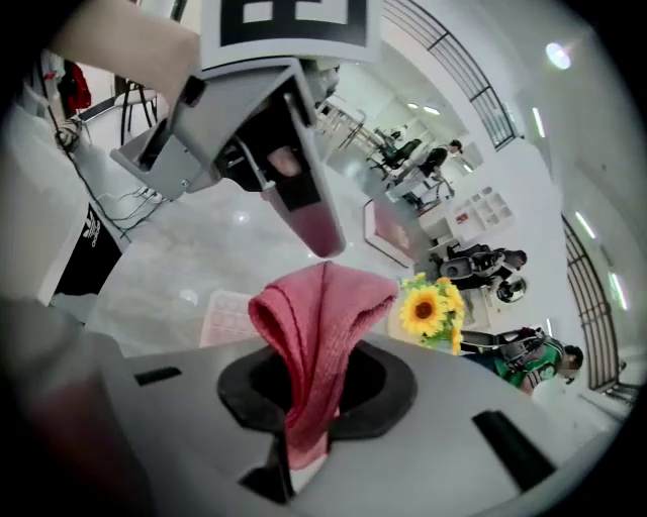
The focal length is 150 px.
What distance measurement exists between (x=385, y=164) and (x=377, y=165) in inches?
8.16

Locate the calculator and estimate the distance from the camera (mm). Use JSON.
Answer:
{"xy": [228, 315], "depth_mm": 174}

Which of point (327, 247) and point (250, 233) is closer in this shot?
point (327, 247)

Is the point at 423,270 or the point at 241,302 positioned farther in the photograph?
the point at 423,270

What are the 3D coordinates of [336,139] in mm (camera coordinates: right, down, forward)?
(234, -2010, 2359)

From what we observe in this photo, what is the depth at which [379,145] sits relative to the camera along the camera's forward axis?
3.272 metres

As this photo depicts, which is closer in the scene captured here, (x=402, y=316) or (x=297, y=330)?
(x=297, y=330)

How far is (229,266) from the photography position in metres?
0.213

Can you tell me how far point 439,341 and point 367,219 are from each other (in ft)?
1.229

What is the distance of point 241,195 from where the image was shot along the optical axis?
272mm

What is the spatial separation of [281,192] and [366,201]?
0.524m

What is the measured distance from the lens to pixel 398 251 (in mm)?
437

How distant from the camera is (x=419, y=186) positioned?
3.186m

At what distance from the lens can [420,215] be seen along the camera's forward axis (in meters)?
3.433

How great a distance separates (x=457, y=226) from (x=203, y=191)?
4.003 m

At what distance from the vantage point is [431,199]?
3.330 meters

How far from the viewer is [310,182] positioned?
0.073 metres

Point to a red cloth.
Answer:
[318, 313]

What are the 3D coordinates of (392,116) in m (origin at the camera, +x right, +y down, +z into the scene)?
(2.251, -4.392, 3.697)
